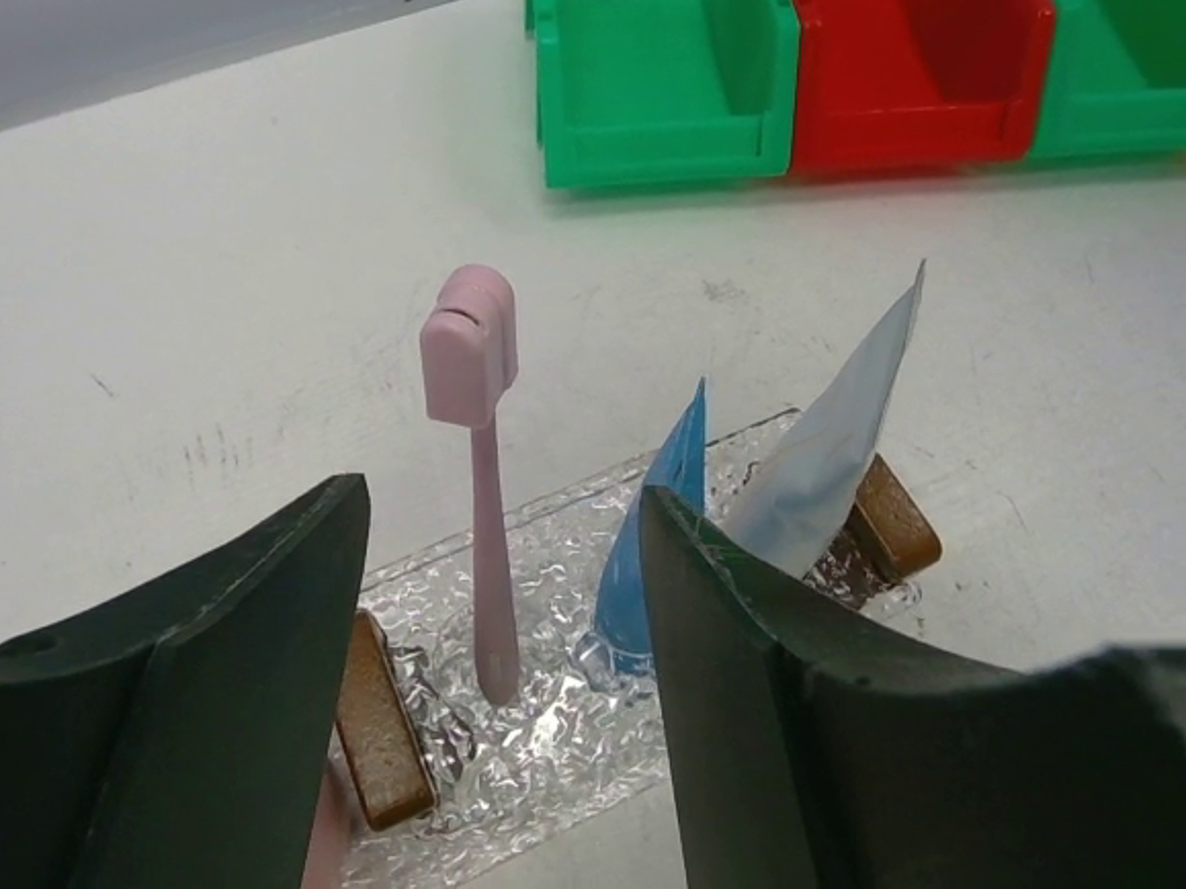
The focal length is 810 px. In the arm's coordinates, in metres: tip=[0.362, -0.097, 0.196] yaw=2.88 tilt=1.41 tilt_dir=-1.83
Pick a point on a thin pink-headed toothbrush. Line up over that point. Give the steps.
Thin pink-headed toothbrush: pixel (470, 334)
Where the gripper would land: (517, 665)
Offset right in the image ≈ -0.007 m
Offset up in the image ≈ 0.032 m
Image right, in the arm's axes = (cos(yaw), sin(yaw)) = (cos(2.88), sin(2.88)) = (-0.966, 0.259)
Image up, in the arm's axes = (-sin(yaw), cos(yaw)) = (-0.259, -0.966)
Move = offset right * image right + offset up * image up = -0.007 * (-0.966, 0.259) + 0.032 * (-0.259, -0.966) = (-0.002, -0.033) m
Goal = tip + move = (0.362, -0.097) + (-0.002, -0.033) = (0.360, -0.130) m
Distance to move = sqrt((-0.002)^2 + (-0.033)^2) = 0.033 m
Lined up before the move (within 0.02 m)? 0.033 >= 0.02, so no
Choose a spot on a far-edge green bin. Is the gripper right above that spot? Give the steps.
Far-edge green bin: pixel (660, 9)
Where the gripper would land: (517, 665)
Offset right in the image ≈ 0.078 m
Offset up in the image ≈ 0.392 m
Image right, in the arm's axes = (cos(yaw), sin(yaw)) = (cos(2.88), sin(2.88)) = (-0.966, 0.259)
Image up, in the arm's axes = (-sin(yaw), cos(yaw)) = (-0.259, -0.966)
Move = offset right * image right + offset up * image up = 0.078 * (-0.966, 0.259) + 0.392 * (-0.259, -0.966) = (-0.177, -0.358) m
Goal = tip + move = (0.362, -0.097) + (-0.177, -0.358) = (0.185, -0.455) m
Distance to move = sqrt((-0.177)^2 + (-0.358)^2) = 0.399 m
Lined up (within 0.02 m)? 0.399 >= 0.02, so no
